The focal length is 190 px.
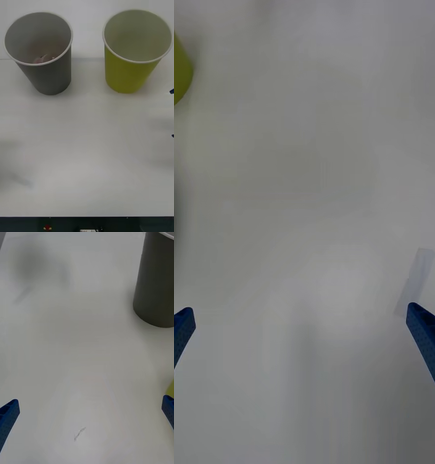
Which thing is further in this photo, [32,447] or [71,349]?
[71,349]

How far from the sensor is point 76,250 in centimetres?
71.9

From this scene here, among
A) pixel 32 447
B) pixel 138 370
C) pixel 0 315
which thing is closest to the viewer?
pixel 32 447

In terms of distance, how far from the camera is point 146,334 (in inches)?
19.48

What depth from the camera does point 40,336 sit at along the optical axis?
46.2 cm

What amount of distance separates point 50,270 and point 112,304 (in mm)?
244

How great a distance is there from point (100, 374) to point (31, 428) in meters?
0.174

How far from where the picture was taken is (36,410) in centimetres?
35.7

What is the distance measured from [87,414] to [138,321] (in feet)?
0.950

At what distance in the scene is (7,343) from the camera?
44.1 cm

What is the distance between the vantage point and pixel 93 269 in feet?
2.143

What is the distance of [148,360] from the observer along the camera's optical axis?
1.464 feet

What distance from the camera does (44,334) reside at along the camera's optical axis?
468 mm

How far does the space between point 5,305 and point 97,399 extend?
1.154 feet

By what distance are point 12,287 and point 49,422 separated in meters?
0.411

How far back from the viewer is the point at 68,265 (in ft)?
2.155

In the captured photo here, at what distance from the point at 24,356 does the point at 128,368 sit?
234 mm

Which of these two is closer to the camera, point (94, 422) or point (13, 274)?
point (94, 422)

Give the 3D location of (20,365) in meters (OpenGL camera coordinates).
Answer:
(-0.143, -0.037, -0.411)

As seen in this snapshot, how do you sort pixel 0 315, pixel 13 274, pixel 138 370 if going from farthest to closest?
pixel 13 274 → pixel 0 315 → pixel 138 370

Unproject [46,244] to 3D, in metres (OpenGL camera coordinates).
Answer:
(-0.156, 0.395, -0.728)

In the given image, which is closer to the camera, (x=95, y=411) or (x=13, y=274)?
(x=95, y=411)

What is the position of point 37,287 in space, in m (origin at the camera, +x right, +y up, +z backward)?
(-0.148, 0.181, -0.572)
